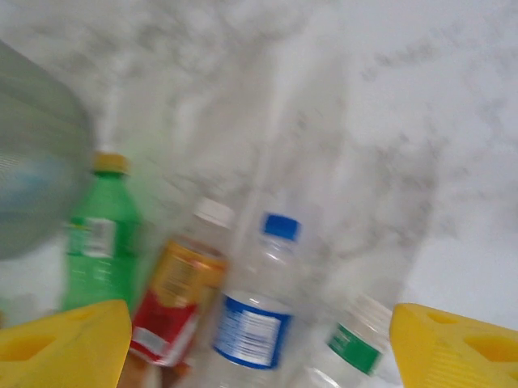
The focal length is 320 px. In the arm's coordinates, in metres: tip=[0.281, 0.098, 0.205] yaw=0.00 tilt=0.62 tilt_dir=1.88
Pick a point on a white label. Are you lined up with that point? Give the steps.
White label: at (101, 228)
Going straight down, the gripper lands at: (309, 272)
Offset right in the picture ≈ -0.164 m
Offset up in the picture ≈ 0.037 m
Picture right, in the arm's axes = (cos(yaw), sin(yaw)) = (cos(0.00), sin(0.00)) = (1.000, 0.000)
Picture up, in the arm's axes = (-sin(yaw), cos(yaw)) = (0.000, 1.000)
Move = offset right × picture right + offset up × picture up = -0.164 × (1.000, 0.000) + 0.037 × (0.000, 1.000) = (-0.164, 0.037) m
Goal = tip + move = (0.281, 0.098) + (-0.164, 0.037) = (0.117, 0.135) m
Length of the move = √((-0.164)² + 0.037²) = 0.168 m
Lined up (within 0.02 m)? 0.168 ≥ 0.02, so no
